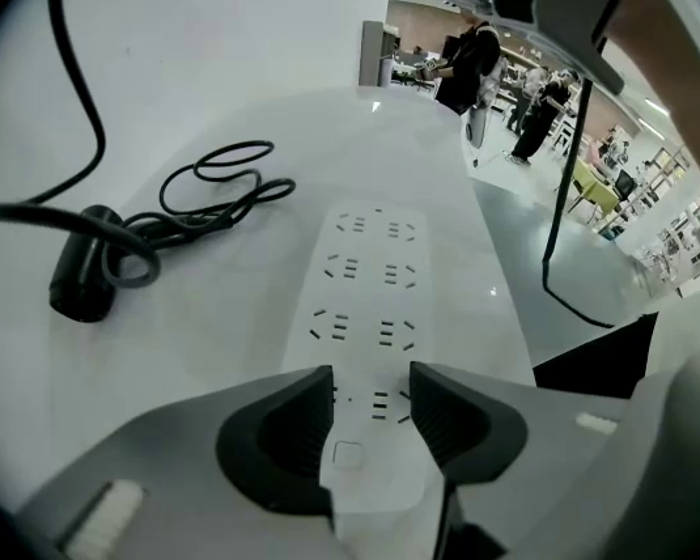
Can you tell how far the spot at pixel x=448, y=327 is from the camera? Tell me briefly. Approximately 14.3 centimeters.
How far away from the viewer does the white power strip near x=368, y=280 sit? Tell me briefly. Somewhere near 13.8 centimeters.
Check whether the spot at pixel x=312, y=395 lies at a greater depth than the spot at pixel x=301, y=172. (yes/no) no
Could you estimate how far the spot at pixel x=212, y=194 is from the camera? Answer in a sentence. The spot at pixel x=212, y=194 sits about 21.8 centimeters away.
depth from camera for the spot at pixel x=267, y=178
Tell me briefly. Roughly 22.8 centimeters from the viewpoint.
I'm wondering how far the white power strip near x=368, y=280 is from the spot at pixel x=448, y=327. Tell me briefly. Around 7.5 centimeters.
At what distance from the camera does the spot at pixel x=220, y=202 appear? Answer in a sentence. Its depth is about 21.3 centimeters.
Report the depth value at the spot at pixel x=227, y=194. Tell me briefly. About 21.9 centimeters.
